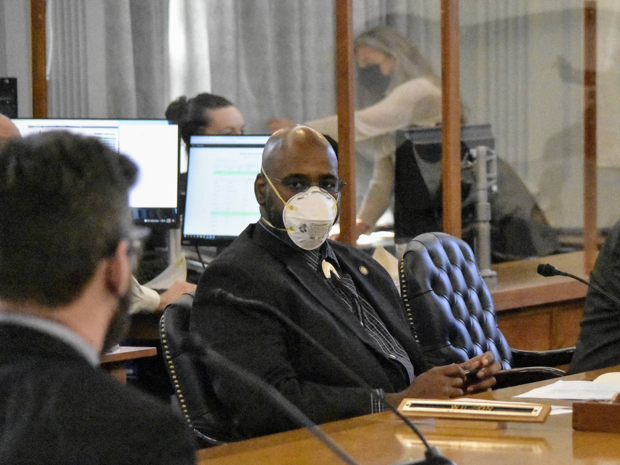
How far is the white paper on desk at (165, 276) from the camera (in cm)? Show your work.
Endpoints: (145, 286), (184, 254)
Physical size ~ 18.9 cm
Size in the image = sqrt((184 - 145)**2 + (286 - 254)**2) = 50 px
Focal length ~ 2270 px
Depth = focal length * physical size / size in the image = 2270 * 18.9 / 50 = 858.1 cm
